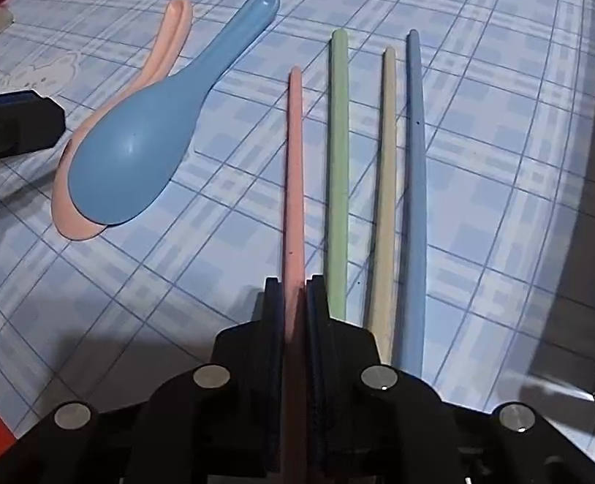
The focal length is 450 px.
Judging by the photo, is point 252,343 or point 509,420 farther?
point 252,343

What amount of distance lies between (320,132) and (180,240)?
6.8cm

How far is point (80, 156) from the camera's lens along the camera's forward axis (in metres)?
0.15

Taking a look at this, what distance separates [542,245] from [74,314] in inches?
6.29

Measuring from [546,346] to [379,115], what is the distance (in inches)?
4.22

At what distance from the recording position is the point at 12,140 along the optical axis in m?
0.13

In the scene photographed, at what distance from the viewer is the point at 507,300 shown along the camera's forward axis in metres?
0.12

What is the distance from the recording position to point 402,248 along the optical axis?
0.14 meters

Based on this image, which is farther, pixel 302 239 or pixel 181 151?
pixel 181 151

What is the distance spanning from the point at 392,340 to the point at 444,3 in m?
0.18

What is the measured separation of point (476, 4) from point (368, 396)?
21.8cm

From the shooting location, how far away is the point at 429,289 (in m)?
0.13

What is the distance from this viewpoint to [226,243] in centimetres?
15.1

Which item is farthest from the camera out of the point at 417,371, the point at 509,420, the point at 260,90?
the point at 260,90

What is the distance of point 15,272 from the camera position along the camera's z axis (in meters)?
0.16

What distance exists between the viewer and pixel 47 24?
10.85 inches

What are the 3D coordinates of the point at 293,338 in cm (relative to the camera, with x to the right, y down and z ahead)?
(-0.1, 2.8, 13.1)

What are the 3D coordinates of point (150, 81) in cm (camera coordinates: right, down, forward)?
(-7.2, -7.7, 20.1)

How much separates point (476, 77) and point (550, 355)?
0.401 feet

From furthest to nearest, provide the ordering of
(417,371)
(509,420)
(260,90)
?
(260,90)
(417,371)
(509,420)

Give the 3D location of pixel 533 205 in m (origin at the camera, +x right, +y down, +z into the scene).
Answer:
(0.081, -0.010, 0.139)

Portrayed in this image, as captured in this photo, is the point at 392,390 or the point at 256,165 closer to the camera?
the point at 392,390

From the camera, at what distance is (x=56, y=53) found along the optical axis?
246 mm
